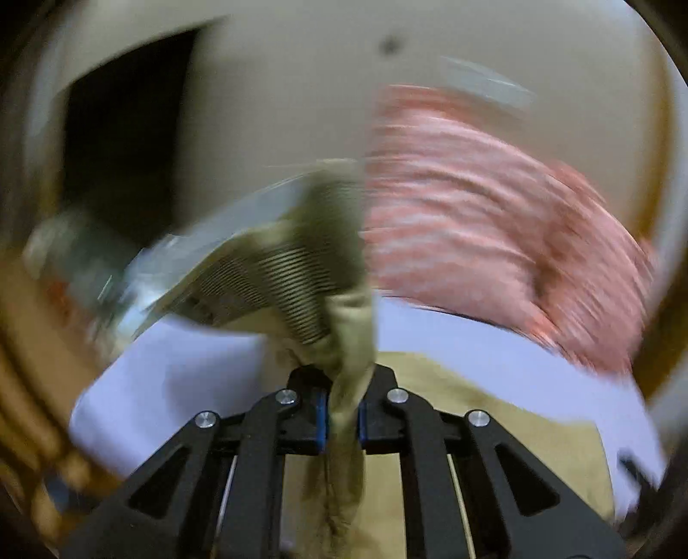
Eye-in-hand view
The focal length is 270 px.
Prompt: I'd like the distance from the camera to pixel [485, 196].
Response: 437 mm

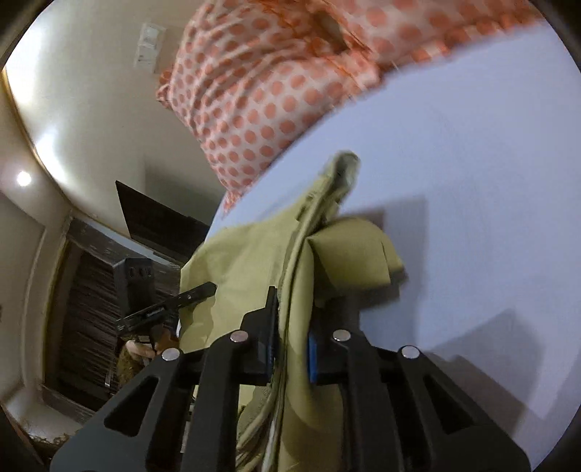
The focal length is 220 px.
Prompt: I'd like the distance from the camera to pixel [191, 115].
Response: 472 mm

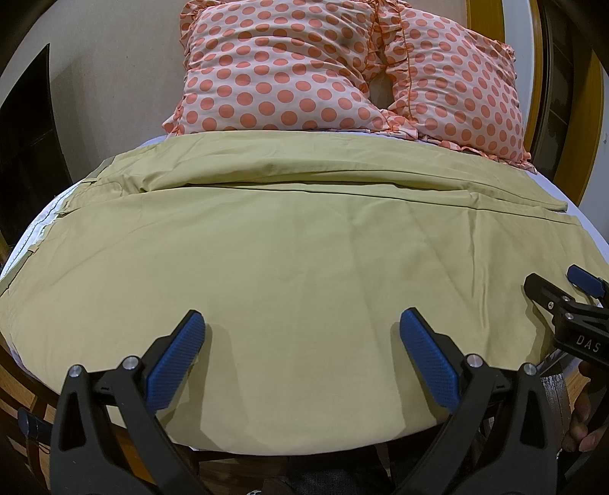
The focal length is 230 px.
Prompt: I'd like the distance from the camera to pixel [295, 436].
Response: 73 mm

